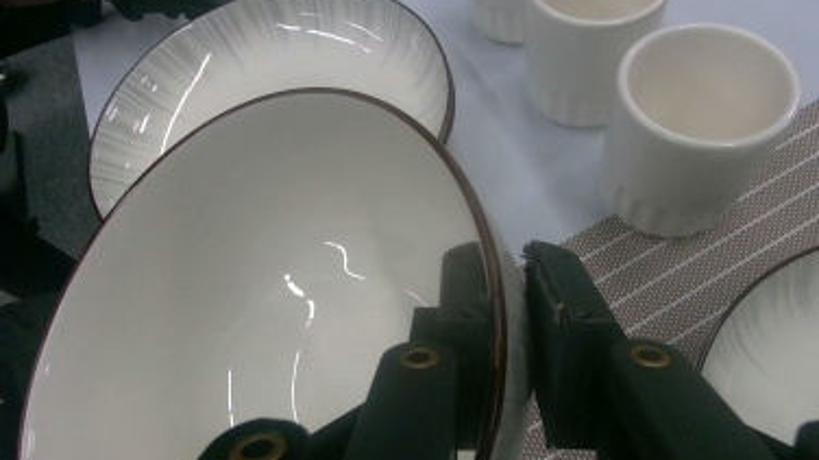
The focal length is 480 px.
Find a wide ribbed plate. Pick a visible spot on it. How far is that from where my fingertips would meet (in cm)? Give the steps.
Where the fingertips would meet: at (498, 276), depth ≈ 11.2 cm
Wide ribbed plate: at (271, 77), depth ≈ 28.0 cm
Ahead = object depth - fingertip depth = 28.0 - 11.2 = 16.8 cm
Right of the fingertips ≈ -12.1 cm
Down from the fingertips ≈ -10.8 cm
Total distance = √(ahead² + right² + down²) = √(16.8² + (-12.1)² + (-10.8)²) = 23.4 cm
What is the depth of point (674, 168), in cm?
17.1
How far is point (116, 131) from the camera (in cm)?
24.4
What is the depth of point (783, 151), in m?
0.234
